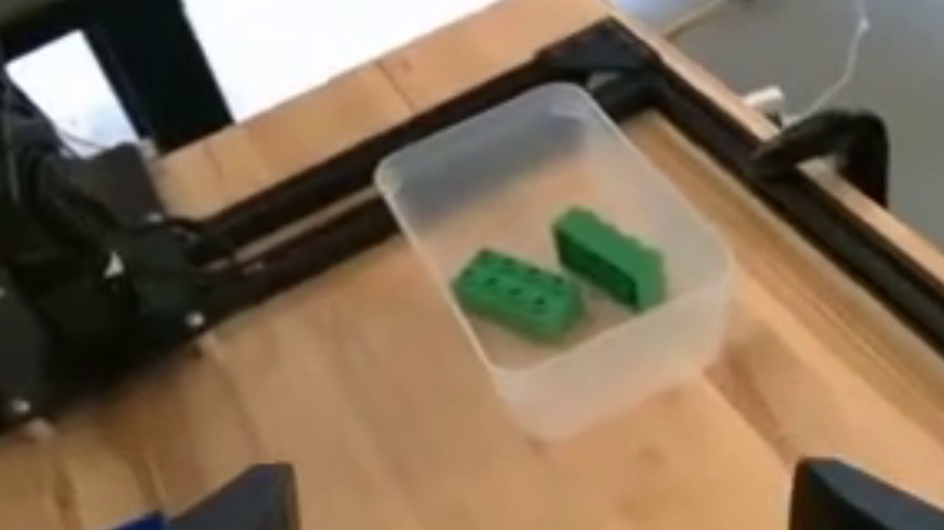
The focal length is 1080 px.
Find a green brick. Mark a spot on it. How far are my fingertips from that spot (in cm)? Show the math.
Where the fingertips would meet: pixel (558, 505), depth: about 10.9 cm
Green brick: pixel (518, 296), depth: about 57.7 cm
Ahead = object depth - fingertip depth = 57.7 - 10.9 = 46.8 cm
Right of the fingertips: about 2.4 cm
Down from the fingertips: about -3.2 cm
Distance = sqrt(ahead^2 + right^2 + down^2) = sqrt(46.8^2 + 2.4^2 + (-3.2)^2) = 47.0 cm
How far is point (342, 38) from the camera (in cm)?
247.4
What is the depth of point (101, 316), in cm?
60.8
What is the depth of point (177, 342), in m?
0.63
